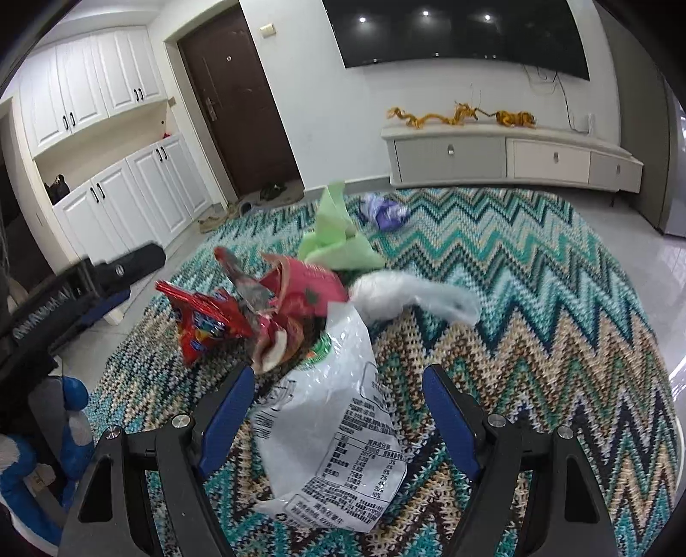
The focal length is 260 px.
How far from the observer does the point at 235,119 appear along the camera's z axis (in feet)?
6.064

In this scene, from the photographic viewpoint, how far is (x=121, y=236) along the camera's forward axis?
1.340 meters

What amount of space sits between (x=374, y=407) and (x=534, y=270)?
0.590 ft

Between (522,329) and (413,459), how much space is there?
0.111 metres

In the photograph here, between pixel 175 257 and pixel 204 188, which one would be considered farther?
pixel 204 188

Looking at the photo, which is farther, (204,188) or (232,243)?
(204,188)

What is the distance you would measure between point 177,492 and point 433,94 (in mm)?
1662

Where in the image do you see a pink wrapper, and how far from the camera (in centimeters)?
(309,291), 16.3 centimeters

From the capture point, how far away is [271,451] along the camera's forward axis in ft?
0.327

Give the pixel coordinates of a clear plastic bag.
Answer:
[411, 295]

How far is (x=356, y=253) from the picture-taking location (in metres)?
0.205

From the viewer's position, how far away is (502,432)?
0.062 m

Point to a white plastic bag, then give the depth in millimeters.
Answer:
(335, 433), 111 millimeters

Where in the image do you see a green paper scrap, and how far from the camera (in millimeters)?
(338, 239), 194 millimeters

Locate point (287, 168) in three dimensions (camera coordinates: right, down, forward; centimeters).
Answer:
(-45.8, -117.3, 214.4)

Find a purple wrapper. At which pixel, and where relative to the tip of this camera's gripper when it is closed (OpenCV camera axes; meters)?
[388,210], offset (0.050, -0.127, 0.129)

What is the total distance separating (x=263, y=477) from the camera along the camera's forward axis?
0.409 ft

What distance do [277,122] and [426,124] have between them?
52.79 inches

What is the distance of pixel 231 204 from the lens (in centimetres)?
224.4

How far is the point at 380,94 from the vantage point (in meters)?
1.132

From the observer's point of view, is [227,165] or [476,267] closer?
[476,267]

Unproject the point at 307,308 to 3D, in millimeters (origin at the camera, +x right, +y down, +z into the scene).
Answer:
(-20, 6, 166)
